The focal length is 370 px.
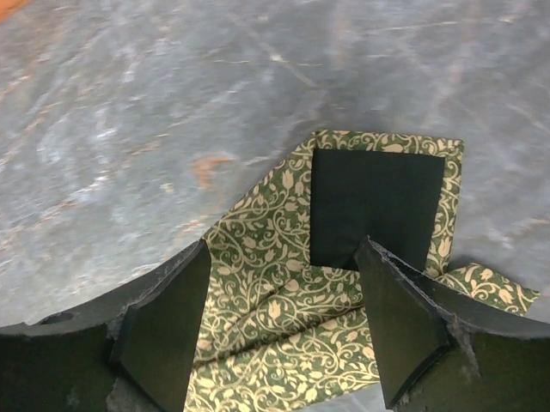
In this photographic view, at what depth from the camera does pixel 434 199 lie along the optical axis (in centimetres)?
14.2

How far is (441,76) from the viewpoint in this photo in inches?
5.57

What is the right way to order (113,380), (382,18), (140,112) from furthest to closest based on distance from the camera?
(140,112), (382,18), (113,380)

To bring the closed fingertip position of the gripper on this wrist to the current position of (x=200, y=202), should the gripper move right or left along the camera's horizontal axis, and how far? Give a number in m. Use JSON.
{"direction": "left", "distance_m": 0.036}

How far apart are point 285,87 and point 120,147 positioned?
7.9cm

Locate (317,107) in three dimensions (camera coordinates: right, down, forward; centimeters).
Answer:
(1.8, -4.0, 15.2)

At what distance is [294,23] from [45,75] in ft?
0.384

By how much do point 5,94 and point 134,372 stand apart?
16.6cm

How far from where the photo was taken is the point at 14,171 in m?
0.182

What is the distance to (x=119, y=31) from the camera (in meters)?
0.165

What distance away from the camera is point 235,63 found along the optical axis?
0.156 m

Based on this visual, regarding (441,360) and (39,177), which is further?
(39,177)

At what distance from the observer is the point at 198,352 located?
0.167 meters

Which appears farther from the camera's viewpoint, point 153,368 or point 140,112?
point 140,112

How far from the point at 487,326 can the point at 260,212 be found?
10.4 centimetres

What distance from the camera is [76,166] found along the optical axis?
0.575ft

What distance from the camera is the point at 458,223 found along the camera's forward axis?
145mm

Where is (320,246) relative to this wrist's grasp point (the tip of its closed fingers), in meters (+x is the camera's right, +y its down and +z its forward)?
(0.016, 0.000, 0.005)

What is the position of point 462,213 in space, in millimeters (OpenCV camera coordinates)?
(75, 3, 144)

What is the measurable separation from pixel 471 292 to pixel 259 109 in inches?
4.45

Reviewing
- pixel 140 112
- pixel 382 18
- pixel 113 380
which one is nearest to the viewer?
pixel 113 380

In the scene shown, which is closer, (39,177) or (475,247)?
(475,247)

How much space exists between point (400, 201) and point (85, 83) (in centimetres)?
14.7

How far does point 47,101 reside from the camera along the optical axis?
175 mm

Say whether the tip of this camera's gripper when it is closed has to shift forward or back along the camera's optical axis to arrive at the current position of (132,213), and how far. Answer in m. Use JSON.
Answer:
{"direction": "forward", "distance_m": 0.022}

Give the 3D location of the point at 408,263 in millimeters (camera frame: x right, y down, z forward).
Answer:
(54, 23, 146)

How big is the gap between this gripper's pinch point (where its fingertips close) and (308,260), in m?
0.014
